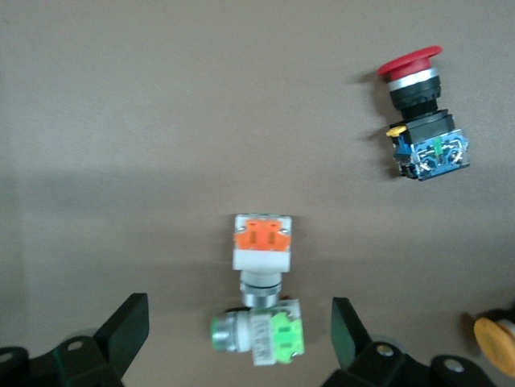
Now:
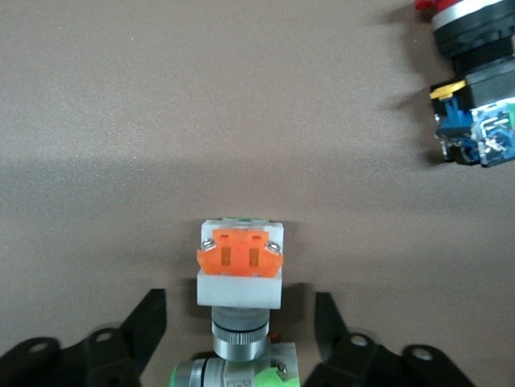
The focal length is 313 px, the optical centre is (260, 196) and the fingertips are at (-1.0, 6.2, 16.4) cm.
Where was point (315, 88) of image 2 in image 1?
[311, 125]
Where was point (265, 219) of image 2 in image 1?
[278, 214]
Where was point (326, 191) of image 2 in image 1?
[319, 195]
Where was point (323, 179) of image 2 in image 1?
[317, 187]
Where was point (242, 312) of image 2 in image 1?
[262, 274]
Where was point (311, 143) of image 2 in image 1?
[309, 162]
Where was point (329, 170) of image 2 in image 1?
[322, 181]
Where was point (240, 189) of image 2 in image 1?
[260, 194]
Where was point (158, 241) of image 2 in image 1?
[202, 228]
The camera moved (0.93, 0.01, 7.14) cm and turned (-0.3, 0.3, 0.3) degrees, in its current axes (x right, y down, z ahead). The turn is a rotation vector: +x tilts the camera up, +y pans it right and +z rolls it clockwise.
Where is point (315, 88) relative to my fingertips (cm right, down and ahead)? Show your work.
Same point in image 1: (311, 125)
Lens distortion: small
With the camera's turn undone = (311, 125) rotated by (0.3, -0.3, -0.3) degrees = (309, 123)
Shift in y = 123 - 88 = 35 px
Pixels from centre = 123 - 196 = -73 px
Depth = (focal length × move down - pixels from centre × move ahead) / shift = (313 × 0.01 - (-73) × 7.14) / 35 = (3.13 - (-521.22)) / 35 = 524.35 / 35 = 15.0 cm
Right of the camera = (x - centre x) × depth / focal length = (315 - 260) × 15.0 / 313 = 2.6 cm
Down from the camera = (y - centre y) × depth / focal length = (88 - 196) × 15.0 / 313 = -5.2 cm
Offset = (right, down, depth) - fingertips = (2.6, -5.2, 15.0) - (-1.0, 6.2, 16.4) = (3.6, -11.4, -1.4) cm
If I closed now, would that point be between the fingertips? no
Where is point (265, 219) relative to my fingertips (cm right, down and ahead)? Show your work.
Same point in image 1: (278, 214)
Lens distortion: small
With the camera's turn undone = (278, 214) rotated by (0.3, -0.3, -0.3) degrees = (276, 212)
Shift in x = 276 - 265 = 11 px
Pixels from centre = 276 - 260 = 16 px
Depth = (focal length × move right - pixels from centre × move ahead) / shift = (313 × 0.93 - 16 × 7.14) / 11 = (291.09 - 114.24) / 11 = 176.85 / 11 = 16.1 cm
Right of the camera = (x - centre x) × depth / focal length = (265 - 260) × 16.1 / 313 = 0.3 cm
Down from the camera = (y - centre y) × depth / focal length = (219 - 196) × 16.1 / 313 = 1.2 cm
Offset = (right, down, depth) - fingertips = (0.3, 1.2, 16.1) - (-1.0, 6.2, 16.4) = (1.3, -5.0, -0.3) cm
If I closed now, would that point be between the fingertips? no
